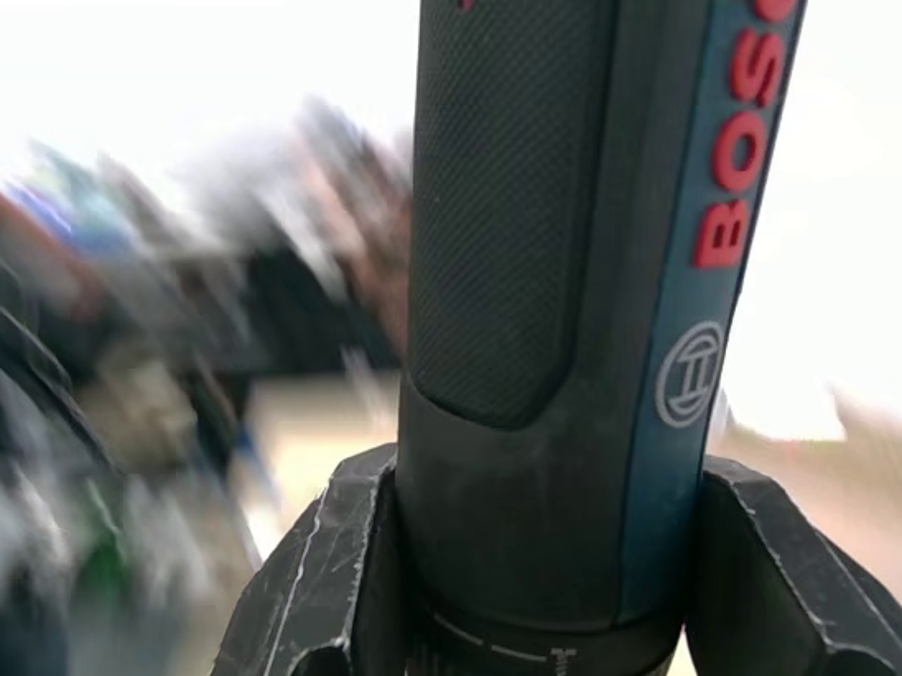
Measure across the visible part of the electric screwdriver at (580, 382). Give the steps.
Real size ≈ 3.2 cm
Opposite edges: (405, 373), (716, 390)
Apparent size = √((716 - 405)² + (390 - 373)²) = 311 px
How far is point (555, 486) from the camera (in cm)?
6.3
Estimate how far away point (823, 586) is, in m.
0.061
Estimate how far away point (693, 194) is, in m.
0.056
